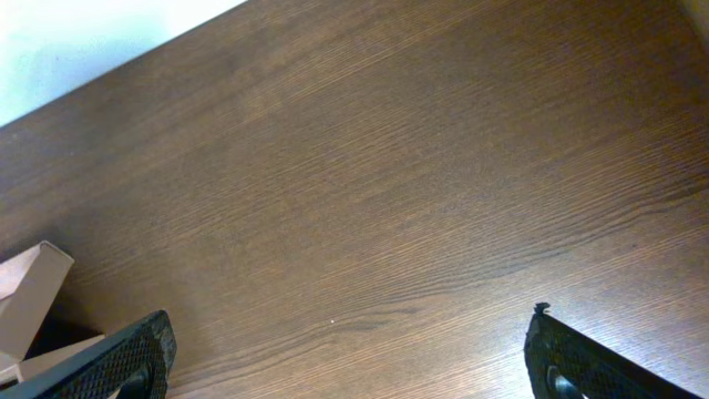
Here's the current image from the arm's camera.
Prompt: From this vantage point, how far off is pixel (602, 368), in millimeters? Number only.
Response: 67

Prompt: closer to camera: pixel (494, 80) or pixel (54, 234)?
Response: pixel (494, 80)

Prompt: Please report the distance between the lens and pixel (708, 198). In millimeters, please. Number only.
Response: 355

